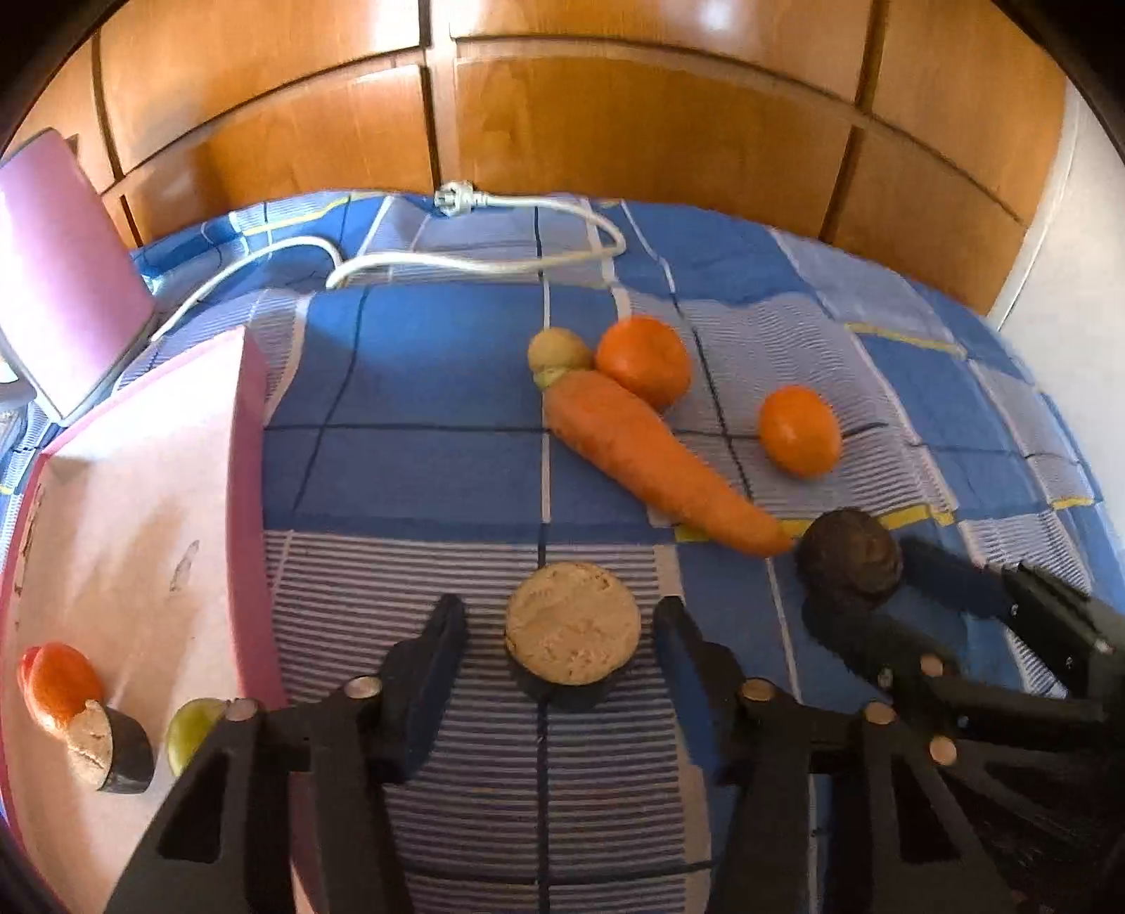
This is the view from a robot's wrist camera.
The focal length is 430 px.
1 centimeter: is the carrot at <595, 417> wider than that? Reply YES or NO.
YES.
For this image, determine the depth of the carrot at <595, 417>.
0.148 meters.
